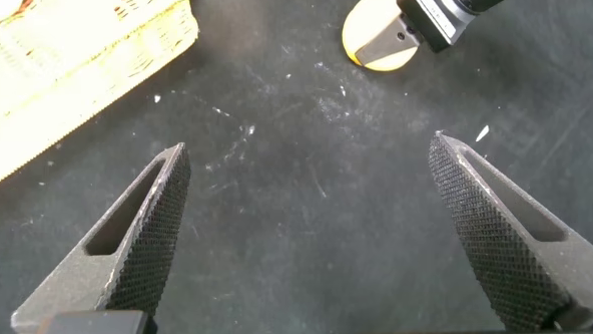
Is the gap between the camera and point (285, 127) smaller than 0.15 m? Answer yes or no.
no
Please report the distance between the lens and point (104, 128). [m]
0.28 m
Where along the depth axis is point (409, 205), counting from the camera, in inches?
12 in
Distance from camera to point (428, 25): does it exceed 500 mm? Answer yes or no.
no
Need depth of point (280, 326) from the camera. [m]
0.25 m
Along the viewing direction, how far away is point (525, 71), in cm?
37 cm
